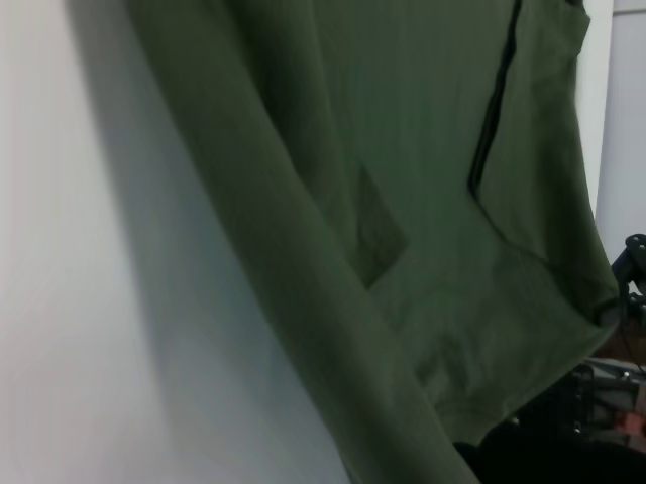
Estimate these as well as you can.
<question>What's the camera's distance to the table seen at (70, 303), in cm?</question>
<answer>About 20 cm.</answer>
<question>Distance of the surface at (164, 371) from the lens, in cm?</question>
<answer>Somewhere near 23 cm.</answer>
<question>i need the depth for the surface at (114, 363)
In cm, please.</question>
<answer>Maybe 21 cm.</answer>
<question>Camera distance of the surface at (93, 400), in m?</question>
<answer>Estimated at 0.21 m.</answer>
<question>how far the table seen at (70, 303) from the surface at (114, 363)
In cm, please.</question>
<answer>About 3 cm, straight-line.</answer>
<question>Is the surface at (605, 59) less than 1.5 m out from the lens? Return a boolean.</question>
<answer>True</answer>
